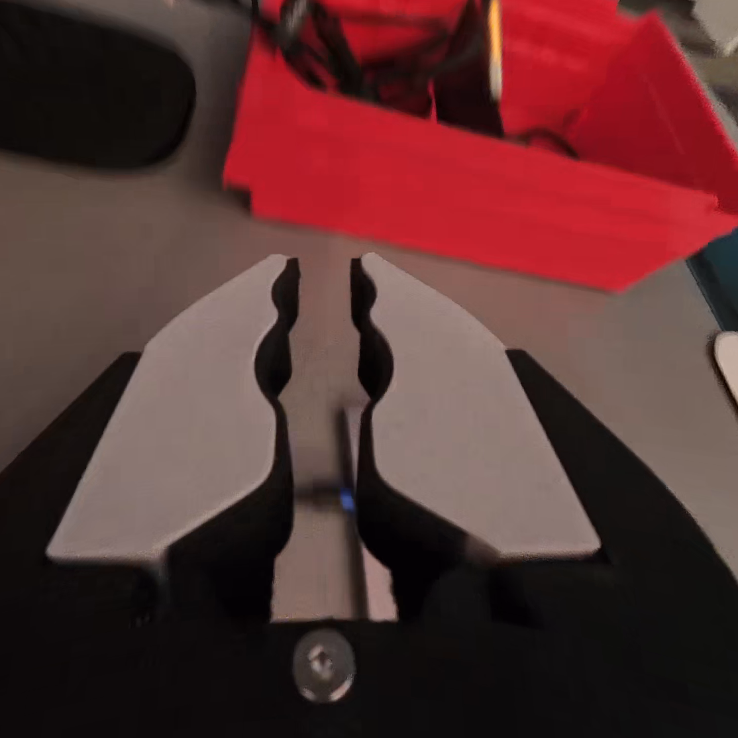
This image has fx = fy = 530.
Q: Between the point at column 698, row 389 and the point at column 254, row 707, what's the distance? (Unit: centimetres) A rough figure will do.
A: 39 centimetres
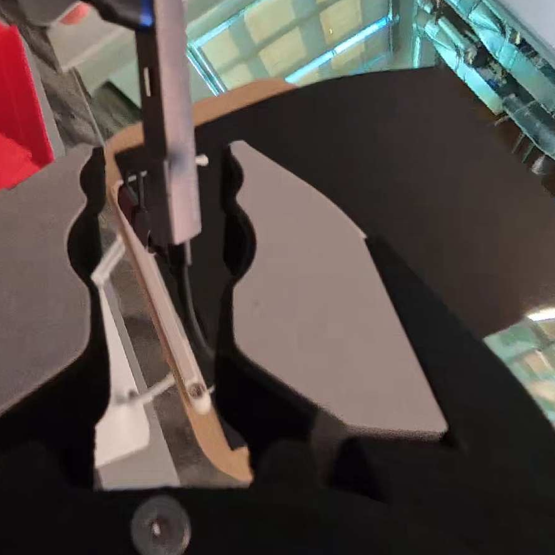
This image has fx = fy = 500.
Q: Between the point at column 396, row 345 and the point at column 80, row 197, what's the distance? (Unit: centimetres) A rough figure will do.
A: 6 centimetres
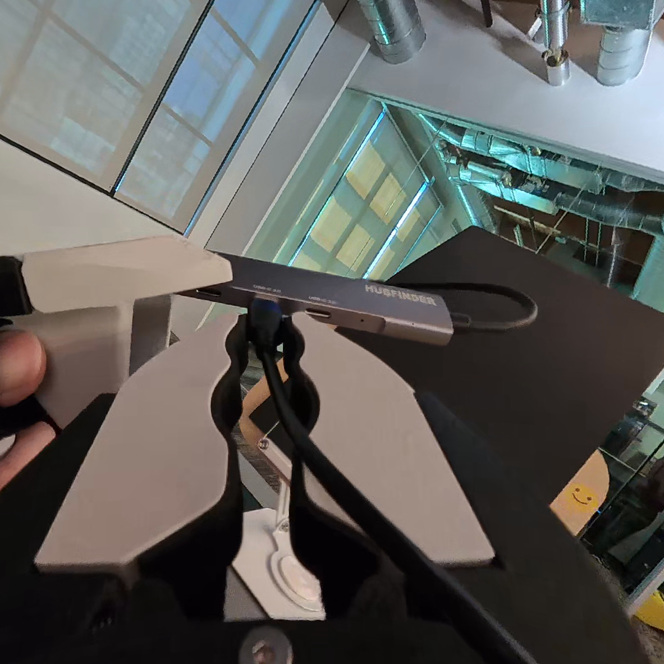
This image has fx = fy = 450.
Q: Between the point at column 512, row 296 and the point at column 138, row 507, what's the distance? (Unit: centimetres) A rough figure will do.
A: 23 centimetres
